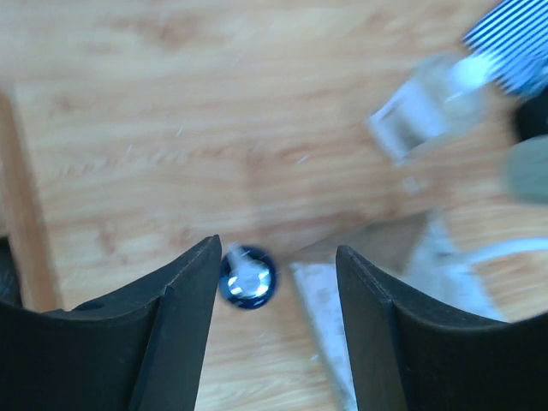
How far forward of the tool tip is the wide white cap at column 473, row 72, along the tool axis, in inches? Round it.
8 inches
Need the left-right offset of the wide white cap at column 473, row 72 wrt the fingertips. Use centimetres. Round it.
right by 17 centimetres
